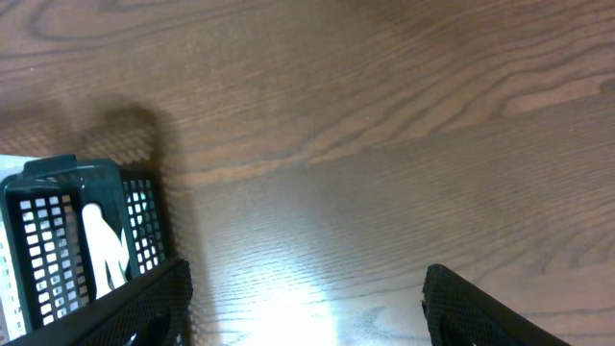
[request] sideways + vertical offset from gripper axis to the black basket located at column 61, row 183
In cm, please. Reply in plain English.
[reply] Move the gripper 27.6 cm to the left and 8.5 cm down.
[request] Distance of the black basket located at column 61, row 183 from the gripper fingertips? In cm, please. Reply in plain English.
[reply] approx 37.3 cm
